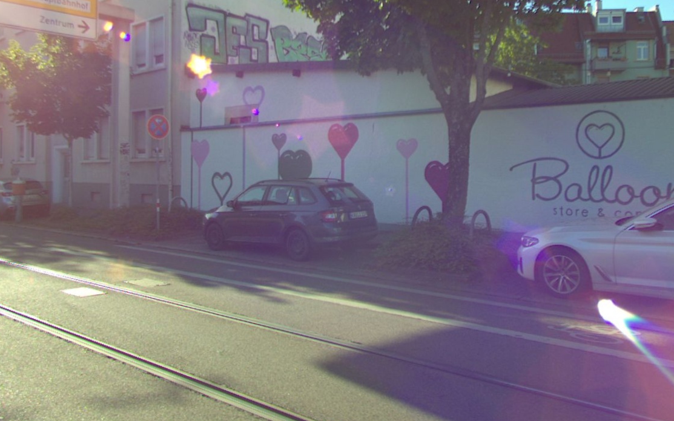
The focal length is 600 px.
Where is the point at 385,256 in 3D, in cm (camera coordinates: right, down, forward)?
(91, 82, 1142)

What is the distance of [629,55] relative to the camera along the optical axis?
54778mm

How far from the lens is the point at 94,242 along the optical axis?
15.3m

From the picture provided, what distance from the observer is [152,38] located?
2120cm

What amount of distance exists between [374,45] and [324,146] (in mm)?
5198

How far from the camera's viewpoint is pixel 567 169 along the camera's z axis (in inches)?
452

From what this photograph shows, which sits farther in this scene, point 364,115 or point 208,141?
point 208,141

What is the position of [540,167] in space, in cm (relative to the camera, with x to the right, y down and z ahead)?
(400, -82, 1181)

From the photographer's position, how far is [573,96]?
13499 mm

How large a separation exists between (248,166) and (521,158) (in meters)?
8.49

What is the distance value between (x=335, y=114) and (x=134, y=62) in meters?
9.97

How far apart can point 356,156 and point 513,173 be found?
416cm

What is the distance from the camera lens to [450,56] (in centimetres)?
983

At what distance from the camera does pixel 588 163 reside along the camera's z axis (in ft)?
36.8

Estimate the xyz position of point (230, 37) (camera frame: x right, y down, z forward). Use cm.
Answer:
(-382, -605, 2127)

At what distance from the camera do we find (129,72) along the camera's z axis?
18.5 m

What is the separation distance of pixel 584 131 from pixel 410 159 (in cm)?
397

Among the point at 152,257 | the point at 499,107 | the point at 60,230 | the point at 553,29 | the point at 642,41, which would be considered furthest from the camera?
the point at 642,41

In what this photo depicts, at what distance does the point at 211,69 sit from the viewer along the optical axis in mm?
18860

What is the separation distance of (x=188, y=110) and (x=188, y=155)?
153 cm

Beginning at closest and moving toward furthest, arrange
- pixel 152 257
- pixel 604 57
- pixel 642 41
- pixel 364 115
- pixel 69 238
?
pixel 152 257 < pixel 364 115 < pixel 69 238 < pixel 642 41 < pixel 604 57

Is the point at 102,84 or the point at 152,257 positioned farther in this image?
the point at 102,84

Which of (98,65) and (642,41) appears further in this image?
(642,41)
